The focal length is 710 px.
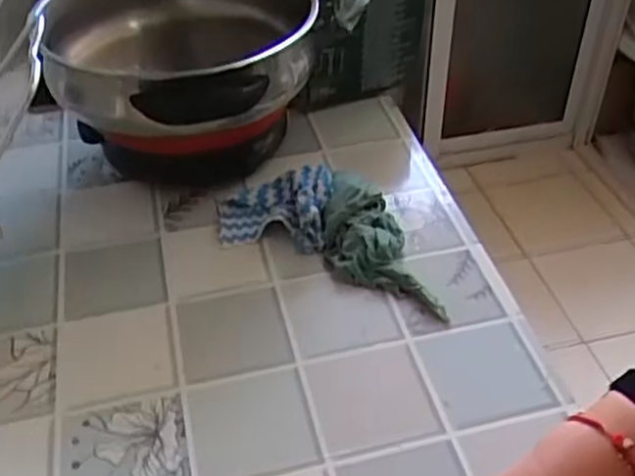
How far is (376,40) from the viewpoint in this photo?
0.919 metres

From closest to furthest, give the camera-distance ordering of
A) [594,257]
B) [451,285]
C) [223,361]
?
[223,361], [451,285], [594,257]

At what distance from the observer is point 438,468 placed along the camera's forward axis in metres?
0.557

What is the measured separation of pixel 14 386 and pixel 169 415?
5.55 inches

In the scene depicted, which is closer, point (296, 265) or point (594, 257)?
point (296, 265)

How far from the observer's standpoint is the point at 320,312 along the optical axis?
0.661 m

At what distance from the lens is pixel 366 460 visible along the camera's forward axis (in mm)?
553

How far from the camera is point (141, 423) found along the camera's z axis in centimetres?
57.5

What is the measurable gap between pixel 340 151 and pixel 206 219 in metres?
0.201

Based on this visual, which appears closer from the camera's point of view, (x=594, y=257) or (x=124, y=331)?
(x=124, y=331)

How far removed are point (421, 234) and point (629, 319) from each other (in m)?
1.264

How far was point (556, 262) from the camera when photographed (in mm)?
1906

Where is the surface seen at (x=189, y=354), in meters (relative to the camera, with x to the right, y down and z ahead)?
(-0.110, 0.100, 0.618)

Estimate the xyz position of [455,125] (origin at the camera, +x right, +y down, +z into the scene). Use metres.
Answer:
(0.432, -0.352, 2.220)

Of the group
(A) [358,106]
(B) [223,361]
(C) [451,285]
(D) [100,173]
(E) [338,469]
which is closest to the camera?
(E) [338,469]

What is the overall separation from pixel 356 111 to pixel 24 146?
0.427 metres

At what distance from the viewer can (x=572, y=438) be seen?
42.5cm

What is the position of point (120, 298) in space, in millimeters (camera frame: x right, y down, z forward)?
(-208, 64, 757)

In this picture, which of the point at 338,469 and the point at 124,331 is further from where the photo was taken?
the point at 124,331

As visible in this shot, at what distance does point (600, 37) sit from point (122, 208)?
6.173ft

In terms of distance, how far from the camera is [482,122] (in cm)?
227.4

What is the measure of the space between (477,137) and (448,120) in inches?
5.50

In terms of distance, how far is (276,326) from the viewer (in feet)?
2.131
